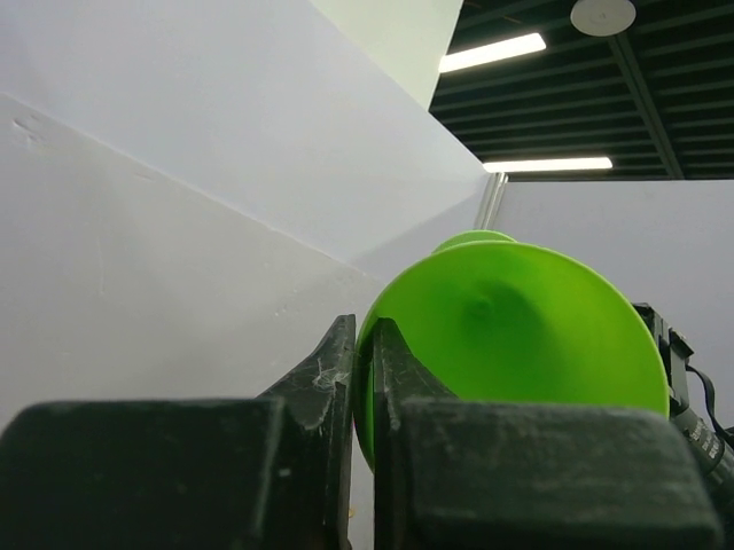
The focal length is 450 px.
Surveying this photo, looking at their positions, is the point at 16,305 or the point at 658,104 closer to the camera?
the point at 16,305

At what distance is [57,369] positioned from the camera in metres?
0.522

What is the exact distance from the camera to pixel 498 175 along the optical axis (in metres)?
1.066

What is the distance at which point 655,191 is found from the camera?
0.834 m

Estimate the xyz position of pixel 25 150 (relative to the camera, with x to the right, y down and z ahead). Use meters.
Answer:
(-0.366, -0.136, 0.476)

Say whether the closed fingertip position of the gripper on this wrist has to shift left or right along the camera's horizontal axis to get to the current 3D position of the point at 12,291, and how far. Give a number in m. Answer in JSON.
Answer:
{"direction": "left", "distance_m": 0.384}

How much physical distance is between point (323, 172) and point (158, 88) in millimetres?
275

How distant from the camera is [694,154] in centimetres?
248.5

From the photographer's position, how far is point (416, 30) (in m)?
1.012

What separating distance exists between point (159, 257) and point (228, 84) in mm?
257

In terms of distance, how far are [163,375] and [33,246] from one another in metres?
0.223

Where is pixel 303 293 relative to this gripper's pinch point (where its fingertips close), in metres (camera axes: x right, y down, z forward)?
(-0.103, 0.011, 0.600)

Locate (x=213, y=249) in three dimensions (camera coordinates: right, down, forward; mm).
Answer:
(-216, -39, 635)

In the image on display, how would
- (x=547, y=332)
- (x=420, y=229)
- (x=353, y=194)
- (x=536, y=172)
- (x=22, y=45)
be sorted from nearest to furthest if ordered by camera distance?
(x=547, y=332) → (x=22, y=45) → (x=353, y=194) → (x=420, y=229) → (x=536, y=172)

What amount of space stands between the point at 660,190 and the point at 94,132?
918mm

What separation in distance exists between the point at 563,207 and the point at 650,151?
2.143 m

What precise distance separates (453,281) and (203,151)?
0.527m

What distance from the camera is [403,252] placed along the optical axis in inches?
35.59

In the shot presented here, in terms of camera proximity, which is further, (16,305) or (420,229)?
(420,229)

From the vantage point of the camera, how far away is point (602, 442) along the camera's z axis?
1.28 inches

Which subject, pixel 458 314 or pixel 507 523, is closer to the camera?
pixel 507 523

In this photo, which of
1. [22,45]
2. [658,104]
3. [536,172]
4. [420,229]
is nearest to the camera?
[22,45]

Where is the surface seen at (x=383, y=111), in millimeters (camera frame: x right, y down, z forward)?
(31, -303, 820)

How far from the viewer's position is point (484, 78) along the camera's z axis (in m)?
2.497

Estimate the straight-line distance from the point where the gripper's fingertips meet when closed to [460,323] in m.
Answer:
0.058

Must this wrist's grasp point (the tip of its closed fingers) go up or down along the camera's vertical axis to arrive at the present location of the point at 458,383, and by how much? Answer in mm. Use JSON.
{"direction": "down", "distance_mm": 27}

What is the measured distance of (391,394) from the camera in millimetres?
84
